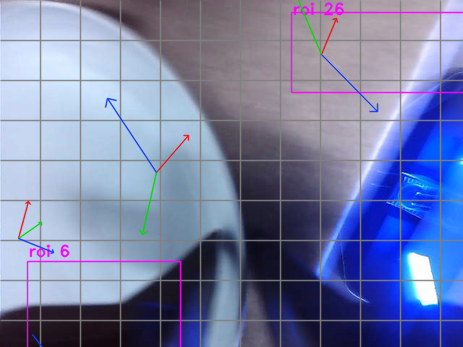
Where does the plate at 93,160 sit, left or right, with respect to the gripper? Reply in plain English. In the photo, the plate at 93,160 is found to the left of the gripper.
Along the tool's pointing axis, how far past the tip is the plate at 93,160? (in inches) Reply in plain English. Only counting the approach direction, the plate at 93,160 is forward of the fingertip plane by 1.0 inches.
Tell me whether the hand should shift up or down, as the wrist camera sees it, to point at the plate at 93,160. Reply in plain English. To point right at the plate at 93,160, the image-frame shift for the gripper is up.
